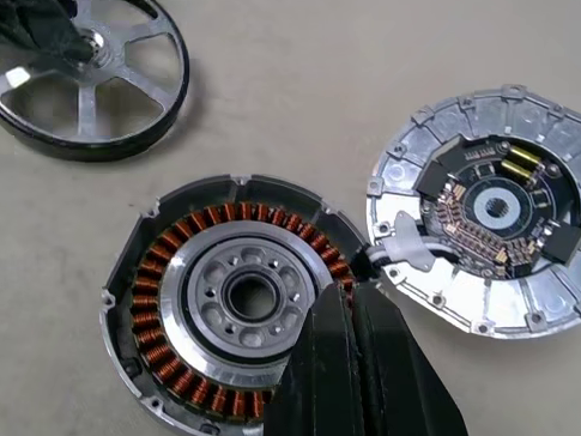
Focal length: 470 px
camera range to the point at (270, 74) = 0.23 meters
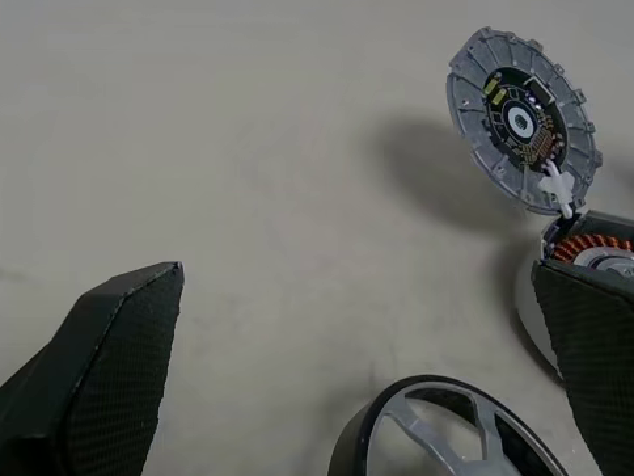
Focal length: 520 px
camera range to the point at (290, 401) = 0.14 meters
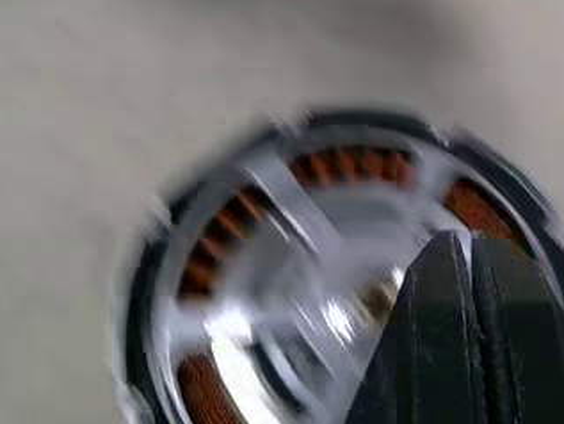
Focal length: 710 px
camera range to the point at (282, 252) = 0.13 meters
